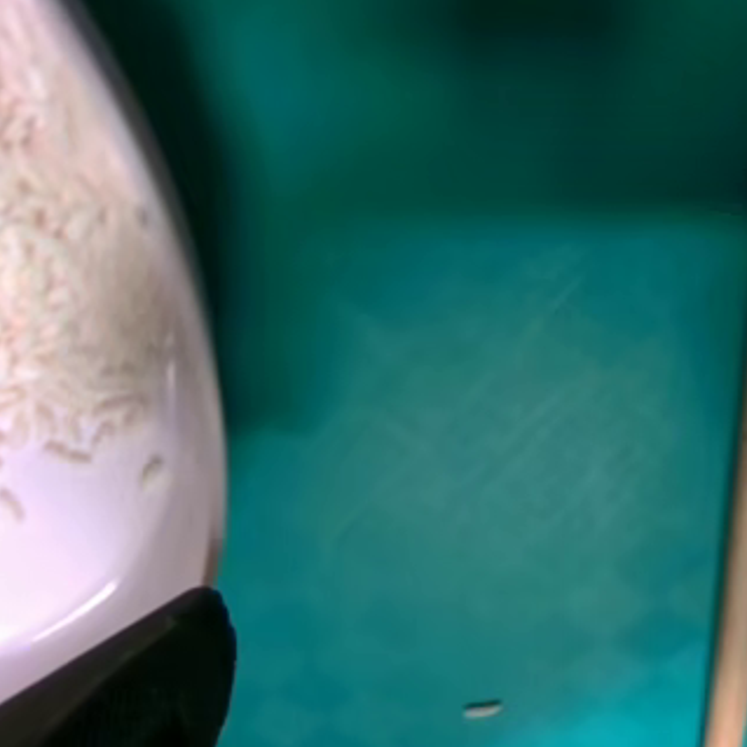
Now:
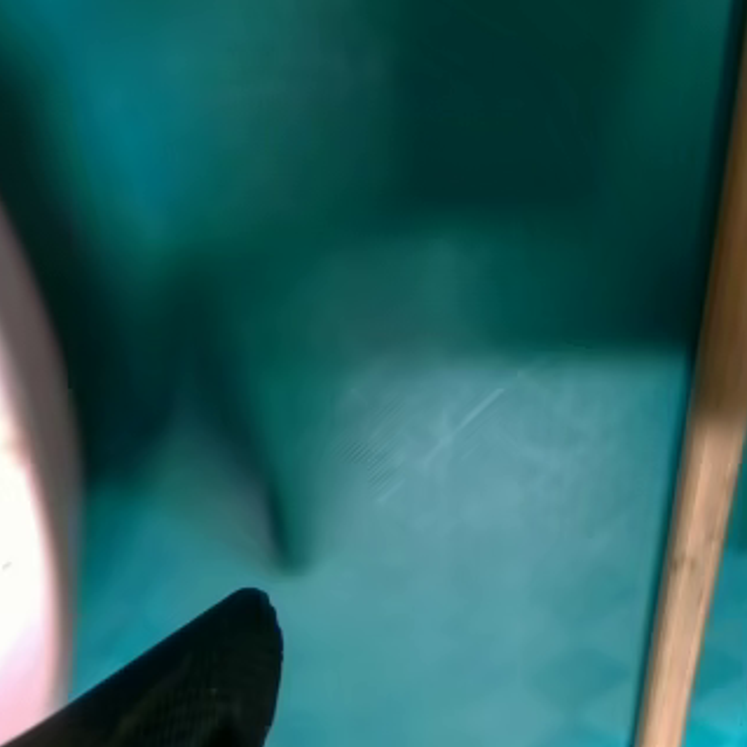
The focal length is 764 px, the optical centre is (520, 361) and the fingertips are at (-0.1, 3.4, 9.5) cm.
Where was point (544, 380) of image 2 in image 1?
[618, 250]
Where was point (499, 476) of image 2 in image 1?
[582, 356]
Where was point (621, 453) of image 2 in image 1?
[700, 319]
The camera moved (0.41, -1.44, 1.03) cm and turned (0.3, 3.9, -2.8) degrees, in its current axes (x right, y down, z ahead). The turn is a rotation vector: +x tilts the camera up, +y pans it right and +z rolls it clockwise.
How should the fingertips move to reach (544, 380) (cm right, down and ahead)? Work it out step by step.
Same point in image 1: (618, 250)
Lens distortion: small
Without the rotation = (618, 250) rotated by (-0.3, -3.9, 2.8) degrees = (571, 258)
Shift in y = 258 - 380 = -122 px
Pixels from centre = 258 - 361 = -103 px
Depth = (focal length × move down - pixels from centre × move ahead) / shift = (764 × (-1.44) - (-103) × 1.03) / (-122) = (-1100.16 - (-106.09)) / (-122) = -994.07 / (-122) = 8.1 cm
Right of the camera = (x - centre x) × depth / focal length = (544 - 520) × 8.1 / 764 = 0.3 cm
Down from the camera = (y - centre y) × depth / focal length = (380 - 361) × 8.1 / 764 = 0.2 cm
From the fingertips = (right, down, depth) - fingertips = (0.3, 0.2, 8.1) - (-0.1, 3.4, 9.5) = (0.4, -3.2, -1.4) cm
Between the fingers? no
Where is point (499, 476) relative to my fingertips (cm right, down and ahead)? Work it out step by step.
Same point in image 1: (582, 356)
Lens distortion: small
Without the rotation = (582, 356) rotated by (-0.3, -3.9, 2.8) degrees = (530, 362)
Shift in y = 362 - 476 = -114 px
Pixels from centre = 362 - 361 = 1 px
Depth = (focal length × move down - pixels from centre × move ahead) / shift = (764 × (-1.44) - 1 × 1.03) / (-114) = (-1100.16 - 1.03) / (-114) = -1101.19 / (-114) = 9.7 cm
Right of the camera = (x - centre x) × depth / focal length = (499 - 520) × 9.7 / 764 = -0.3 cm
Down from the camera = (y - centre y) × depth / focal length = (476 - 361) × 9.7 / 764 = 1.5 cm
From the fingertips = (right, down, depth) - fingertips = (-0.3, 1.5, 9.7) - (-0.1, 3.4, 9.5) = (-0.2, -1.9, 0.2) cm
Between the fingers? maybe
